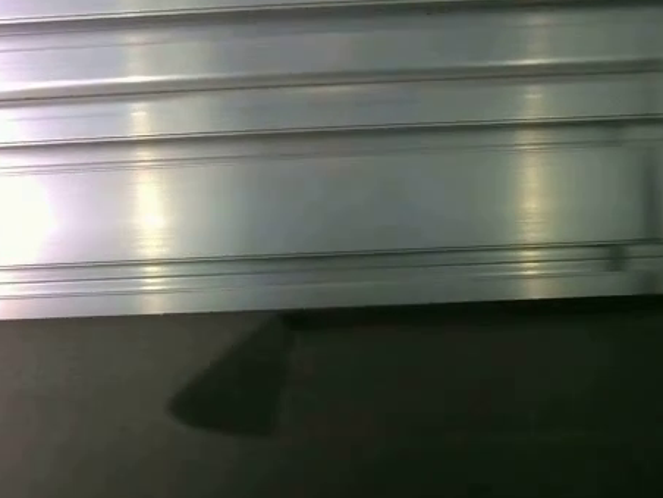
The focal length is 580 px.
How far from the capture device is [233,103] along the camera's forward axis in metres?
0.216

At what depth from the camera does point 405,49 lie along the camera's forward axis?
214 millimetres

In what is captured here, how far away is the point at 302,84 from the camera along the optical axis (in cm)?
21.6

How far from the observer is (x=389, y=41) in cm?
21.3

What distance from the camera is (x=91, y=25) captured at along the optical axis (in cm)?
20.9

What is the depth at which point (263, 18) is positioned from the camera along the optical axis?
0.693ft

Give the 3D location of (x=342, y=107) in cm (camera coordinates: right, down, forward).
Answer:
(0.4, -5.1, 21.7)

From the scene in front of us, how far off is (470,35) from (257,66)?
77mm

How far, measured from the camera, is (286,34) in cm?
21.2

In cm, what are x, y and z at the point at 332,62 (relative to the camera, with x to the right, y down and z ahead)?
(0.0, -6.7, 21.4)

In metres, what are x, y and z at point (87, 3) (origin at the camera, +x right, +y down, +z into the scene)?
(-0.087, -0.088, 0.207)

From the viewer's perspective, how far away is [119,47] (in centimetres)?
21.1

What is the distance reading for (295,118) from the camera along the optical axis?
21.8 centimetres
